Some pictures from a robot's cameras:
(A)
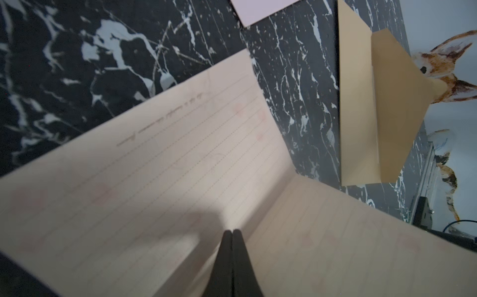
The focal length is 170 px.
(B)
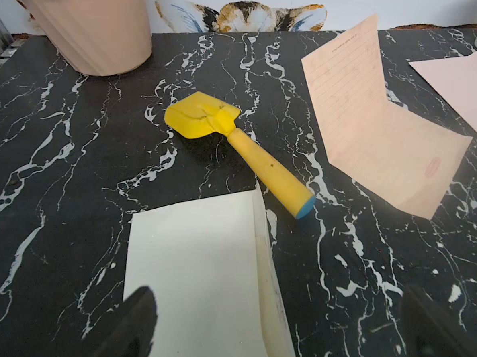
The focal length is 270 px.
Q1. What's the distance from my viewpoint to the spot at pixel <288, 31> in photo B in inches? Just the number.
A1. 17

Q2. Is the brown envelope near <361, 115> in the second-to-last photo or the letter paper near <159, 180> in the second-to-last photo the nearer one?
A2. letter paper

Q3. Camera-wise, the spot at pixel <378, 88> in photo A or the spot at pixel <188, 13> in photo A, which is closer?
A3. spot at pixel <188, 13> in photo A

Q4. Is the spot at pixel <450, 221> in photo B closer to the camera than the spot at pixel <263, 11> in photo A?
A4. No.

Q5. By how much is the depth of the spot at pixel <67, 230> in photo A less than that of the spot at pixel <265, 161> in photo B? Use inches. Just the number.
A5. 7

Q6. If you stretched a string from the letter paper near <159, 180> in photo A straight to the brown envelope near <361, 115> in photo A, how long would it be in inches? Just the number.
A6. 10

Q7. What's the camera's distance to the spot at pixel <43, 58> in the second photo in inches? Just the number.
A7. 16

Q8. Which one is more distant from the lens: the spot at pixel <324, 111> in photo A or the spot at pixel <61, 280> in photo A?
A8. spot at pixel <324, 111> in photo A

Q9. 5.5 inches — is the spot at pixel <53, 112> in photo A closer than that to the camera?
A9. Yes.

